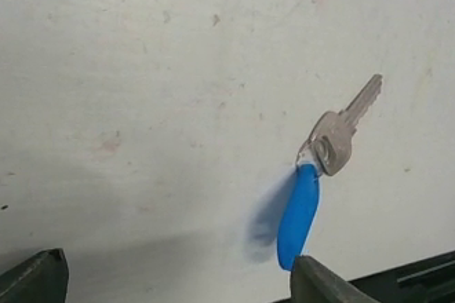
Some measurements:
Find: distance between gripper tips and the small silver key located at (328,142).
~4.0 in
